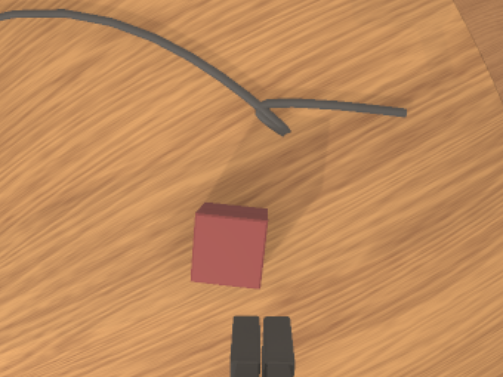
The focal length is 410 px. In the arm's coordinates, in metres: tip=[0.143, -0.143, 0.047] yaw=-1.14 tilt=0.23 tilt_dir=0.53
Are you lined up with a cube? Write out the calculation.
Cube: pixel (230, 244)
Going straight down, the gripper lands at: (261, 233)
Error right in the picture ≈ -0.019 m
Error up in the picture ≈ -0.007 m
Picture right, in the arm's axes = (cos(yaw), sin(yaw)) = (cos(-1.14), sin(-1.14)) = (0.418, -0.909)
Picture up, in the arm's axes = (-sin(yaw), cos(yaw)) = (0.909, 0.418)
Move = error right × picture right + error up × picture up = -0.019 × (0.418, -0.909) + (-0.007) × (0.909, 0.418) = (-0.014, 0.014) m
Goal = tip + move = (0.143, -0.143) + (-0.014, 0.014) = (0.129, -0.129) m
Distance to move = √((-0.014)² + 0.014²) = 0.01980 m
Lined up (within 0.02 m)? 0.01980 < 0.02, so yes
